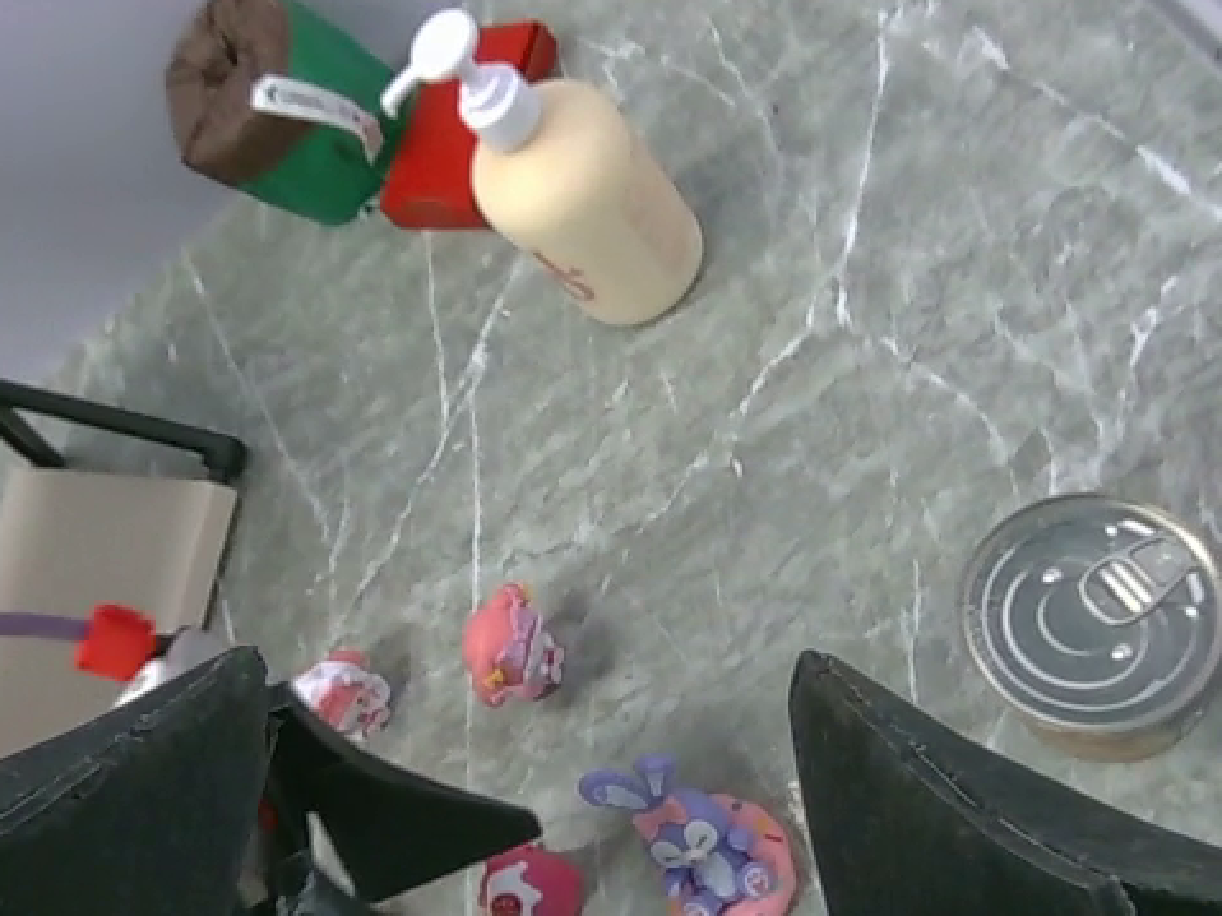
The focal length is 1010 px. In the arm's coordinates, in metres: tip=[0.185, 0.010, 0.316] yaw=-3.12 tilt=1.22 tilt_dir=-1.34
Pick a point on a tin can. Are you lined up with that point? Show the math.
Tin can: pixel (1093, 623)
Spot straight below the gripper: (946, 787)
Error right in the picture ≈ 0.067 m
Error up in the picture ≈ 0.041 m
Picture right, in the arm's axes = (cos(yaw), sin(yaw)) = (cos(-3.12), sin(-3.12)) = (-1.000, -0.022)
Picture up, in the arm's axes = (-sin(yaw), cos(yaw)) = (0.022, -1.000)
Move = error right × picture right + error up × picture up = 0.067 × (-1.000, -0.022) + 0.041 × (0.022, -1.000) = (-0.066, -0.042) m
Target = tip + move = (0.185, 0.010) + (-0.066, -0.042) = (0.119, -0.032) m
Distance to move = √((-0.066)² + (-0.042)²) = 0.078 m
Lined up (within 0.02 m)? 0.078 ≥ 0.02, so no
